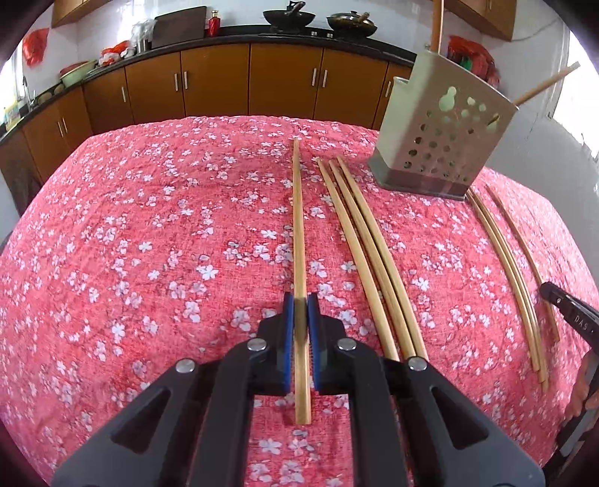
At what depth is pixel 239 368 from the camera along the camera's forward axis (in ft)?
0.205

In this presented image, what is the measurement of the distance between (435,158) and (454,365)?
17.4cm

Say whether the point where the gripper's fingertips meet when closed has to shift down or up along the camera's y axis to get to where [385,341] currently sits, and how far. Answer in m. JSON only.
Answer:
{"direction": "down", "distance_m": 0.018}

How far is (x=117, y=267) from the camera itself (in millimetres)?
119

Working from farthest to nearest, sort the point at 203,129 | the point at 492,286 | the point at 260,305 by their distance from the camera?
the point at 203,129 → the point at 492,286 → the point at 260,305

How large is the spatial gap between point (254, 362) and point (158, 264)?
0.325 ft

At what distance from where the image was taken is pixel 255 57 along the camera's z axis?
834 mm

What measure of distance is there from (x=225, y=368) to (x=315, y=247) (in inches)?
4.00

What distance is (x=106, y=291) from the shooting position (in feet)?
0.353

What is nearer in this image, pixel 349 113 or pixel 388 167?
pixel 388 167

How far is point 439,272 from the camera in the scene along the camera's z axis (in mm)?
148

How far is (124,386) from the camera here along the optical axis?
77 mm

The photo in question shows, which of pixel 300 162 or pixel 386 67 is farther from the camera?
pixel 386 67

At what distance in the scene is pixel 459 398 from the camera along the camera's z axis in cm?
4.3

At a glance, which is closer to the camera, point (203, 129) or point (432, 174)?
point (432, 174)

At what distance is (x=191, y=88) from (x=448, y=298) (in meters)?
1.331

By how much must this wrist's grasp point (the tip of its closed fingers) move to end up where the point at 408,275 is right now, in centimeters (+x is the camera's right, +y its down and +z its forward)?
(7.5, -1.4, 1.3)

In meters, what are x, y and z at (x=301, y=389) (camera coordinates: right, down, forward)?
(0.001, 0.066, 0.091)

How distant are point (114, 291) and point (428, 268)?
21.6 centimetres

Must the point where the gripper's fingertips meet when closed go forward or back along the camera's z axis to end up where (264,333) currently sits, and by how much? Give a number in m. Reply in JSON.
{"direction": "back", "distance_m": 0.046}

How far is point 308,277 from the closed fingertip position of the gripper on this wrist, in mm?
17

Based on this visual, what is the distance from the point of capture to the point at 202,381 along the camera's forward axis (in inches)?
2.37

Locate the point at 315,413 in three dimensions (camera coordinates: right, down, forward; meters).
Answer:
(0.008, 0.080, 0.088)

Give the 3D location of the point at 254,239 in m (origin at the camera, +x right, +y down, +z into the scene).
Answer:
(-0.029, -0.003, 0.149)

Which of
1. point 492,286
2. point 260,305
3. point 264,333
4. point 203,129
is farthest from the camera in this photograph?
point 203,129

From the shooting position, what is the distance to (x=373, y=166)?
218mm

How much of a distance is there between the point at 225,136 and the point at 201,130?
4.0 cm
